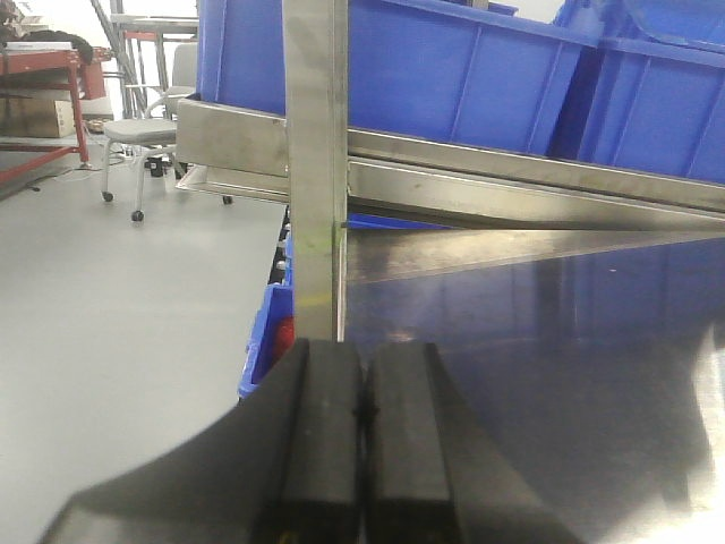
depth of the surface at (x=240, y=298)
[A] 154cm
[B] 222cm
[C] 107cm
=> [B] 222cm
Are the camera and the surface at (x=57, y=285) separated by more than 100cm?
[A] Yes
[B] No
=> [A] Yes
Tell me the distance from the viewpoint to the surface at (x=280, y=434).
[A] 14cm
[B] 40cm
[C] 24cm
[D] 8cm
=> [D] 8cm
If you measured straight from the surface at (x=57, y=285) to the surface at (x=70, y=285) with a ruler, what would you get?
[A] 1cm
[B] 6cm
[C] 2cm
[D] 3cm
=> [B] 6cm
How much farther into the scene does the surface at (x=70, y=285) lie than the surface at (x=485, y=52)?
[A] 171cm
[B] 349cm
=> [A] 171cm
The surface at (x=426, y=197) is less than 46cm from camera, true?
[A] No
[B] Yes
=> [A] No
Say the depth of the surface at (x=499, y=202).
[A] 64cm
[B] 32cm
=> [A] 64cm
dist the surface at (x=280, y=434) to the surface at (x=426, y=197)?
[A] 57cm
[B] 84cm
[C] 123cm
=> [A] 57cm
